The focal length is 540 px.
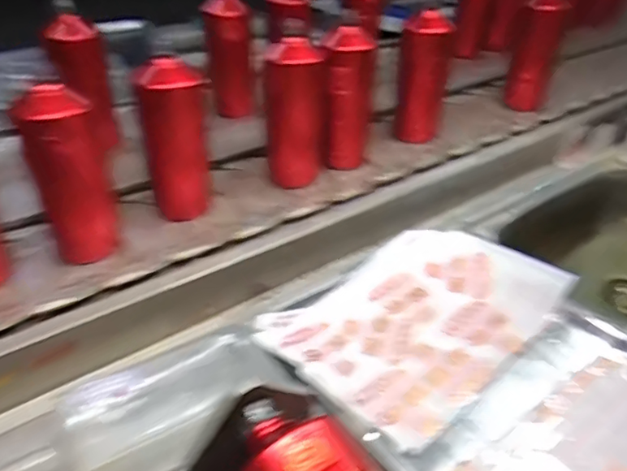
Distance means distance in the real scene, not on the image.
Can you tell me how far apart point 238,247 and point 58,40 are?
0.393 meters

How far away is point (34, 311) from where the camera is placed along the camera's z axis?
0.551m

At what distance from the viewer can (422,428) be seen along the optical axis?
1.513ft

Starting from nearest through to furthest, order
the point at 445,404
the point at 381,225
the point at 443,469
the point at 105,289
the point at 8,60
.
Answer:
the point at 443,469
the point at 445,404
the point at 105,289
the point at 381,225
the point at 8,60

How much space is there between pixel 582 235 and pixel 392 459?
0.720m

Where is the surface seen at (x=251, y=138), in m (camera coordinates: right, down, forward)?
(-0.098, -0.153, 0.857)

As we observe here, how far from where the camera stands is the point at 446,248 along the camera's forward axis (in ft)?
2.151

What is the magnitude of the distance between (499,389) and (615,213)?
1.852ft

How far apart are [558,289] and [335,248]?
27.9cm

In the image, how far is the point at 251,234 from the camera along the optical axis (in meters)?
0.661

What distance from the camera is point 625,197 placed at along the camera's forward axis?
2.930 ft

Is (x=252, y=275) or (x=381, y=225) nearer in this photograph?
(x=252, y=275)

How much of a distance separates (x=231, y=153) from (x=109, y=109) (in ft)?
0.620

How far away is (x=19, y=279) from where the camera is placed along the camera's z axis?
59.1 cm

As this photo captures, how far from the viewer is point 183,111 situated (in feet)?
2.066

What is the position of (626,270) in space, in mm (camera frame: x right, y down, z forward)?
(496, 56, 862)

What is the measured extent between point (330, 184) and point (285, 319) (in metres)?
0.250

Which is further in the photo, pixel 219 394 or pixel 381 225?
pixel 381 225

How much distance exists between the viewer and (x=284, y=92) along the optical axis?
70.5cm

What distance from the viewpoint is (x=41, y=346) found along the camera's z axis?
20.48 inches

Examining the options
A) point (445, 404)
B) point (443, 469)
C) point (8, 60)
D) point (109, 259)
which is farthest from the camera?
point (8, 60)

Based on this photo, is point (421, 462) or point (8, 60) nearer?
point (421, 462)

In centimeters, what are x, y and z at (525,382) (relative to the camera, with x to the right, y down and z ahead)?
(19.8, 13.7, 51.0)
